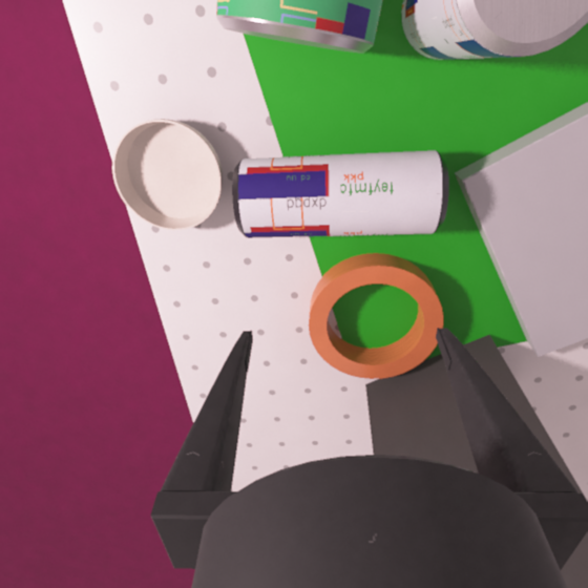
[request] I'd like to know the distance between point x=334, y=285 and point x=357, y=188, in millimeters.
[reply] 85 mm.
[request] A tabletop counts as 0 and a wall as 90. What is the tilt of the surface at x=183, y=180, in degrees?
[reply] 0°.
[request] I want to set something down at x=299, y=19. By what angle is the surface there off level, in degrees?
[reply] 4°.
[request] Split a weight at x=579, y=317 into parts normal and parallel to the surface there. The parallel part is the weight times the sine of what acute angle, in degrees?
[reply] 0°.
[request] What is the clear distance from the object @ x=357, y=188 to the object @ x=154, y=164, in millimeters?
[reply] 13 mm.
